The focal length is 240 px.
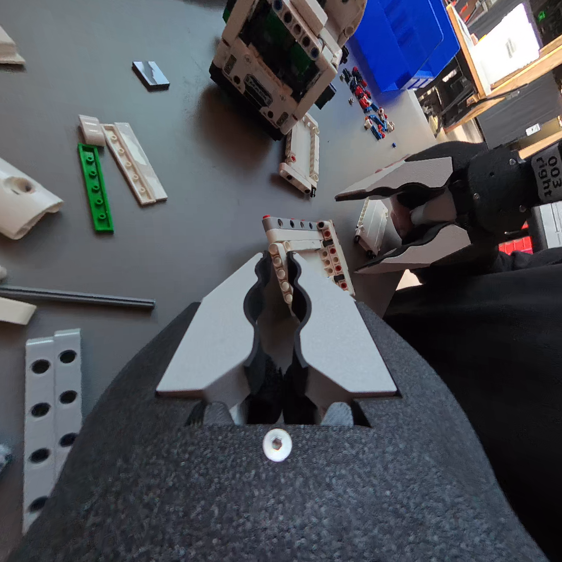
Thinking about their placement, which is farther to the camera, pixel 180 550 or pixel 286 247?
pixel 286 247

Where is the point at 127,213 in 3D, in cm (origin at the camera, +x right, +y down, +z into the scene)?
(-8.5, -3.7, 13.0)

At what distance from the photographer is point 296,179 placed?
211mm

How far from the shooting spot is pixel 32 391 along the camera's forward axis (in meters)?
0.089

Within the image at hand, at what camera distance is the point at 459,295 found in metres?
0.301

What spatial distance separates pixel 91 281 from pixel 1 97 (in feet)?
0.306

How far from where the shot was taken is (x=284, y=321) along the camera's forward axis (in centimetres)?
17.9

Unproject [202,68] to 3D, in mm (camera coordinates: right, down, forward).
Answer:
(-62, -168, 186)

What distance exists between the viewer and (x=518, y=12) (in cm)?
243.8

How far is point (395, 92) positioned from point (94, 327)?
645 millimetres

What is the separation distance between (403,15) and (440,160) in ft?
1.138

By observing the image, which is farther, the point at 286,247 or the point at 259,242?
the point at 259,242

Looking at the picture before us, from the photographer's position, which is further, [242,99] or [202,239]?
[242,99]

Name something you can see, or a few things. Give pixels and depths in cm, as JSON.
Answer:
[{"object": "blue bin", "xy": [404, 39], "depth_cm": 37.5}, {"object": "white holed beam", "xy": [281, 273], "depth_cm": 14.9}, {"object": "green plate", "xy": [95, 188], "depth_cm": 12.3}]

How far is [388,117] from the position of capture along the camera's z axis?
16.71 inches

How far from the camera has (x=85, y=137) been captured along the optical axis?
0.121 meters

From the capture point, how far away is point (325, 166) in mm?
264
